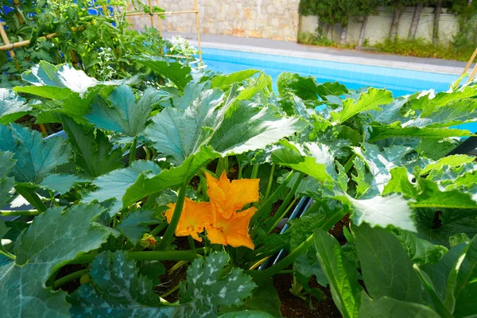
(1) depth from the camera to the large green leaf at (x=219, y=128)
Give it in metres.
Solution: 0.855 metres
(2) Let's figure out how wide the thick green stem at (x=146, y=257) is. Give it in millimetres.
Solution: 19 millimetres
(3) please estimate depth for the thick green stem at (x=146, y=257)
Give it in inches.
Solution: 33.9 inches
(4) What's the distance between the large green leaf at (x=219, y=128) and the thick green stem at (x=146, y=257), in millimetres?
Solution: 298 millimetres
